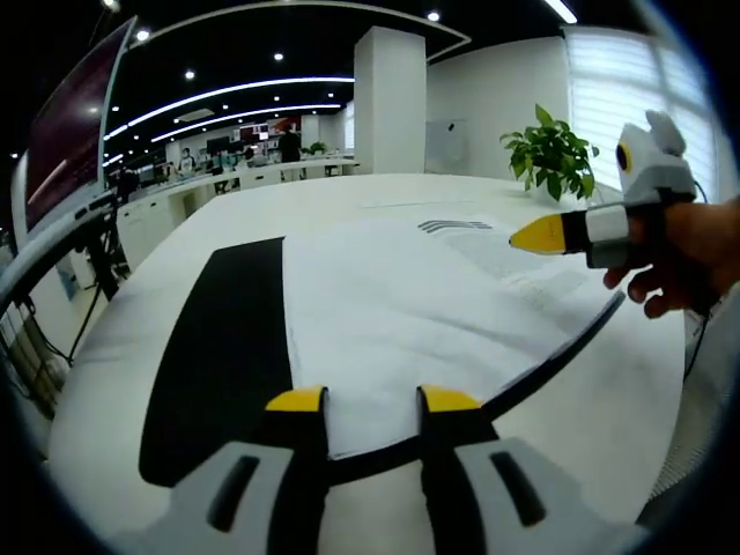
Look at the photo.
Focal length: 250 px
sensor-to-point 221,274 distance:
241 millimeters
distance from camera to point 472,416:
77 millimeters
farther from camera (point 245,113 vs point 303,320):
point 245,113
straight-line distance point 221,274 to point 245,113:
6945 millimeters
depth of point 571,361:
126 millimeters
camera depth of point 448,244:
283 millimeters
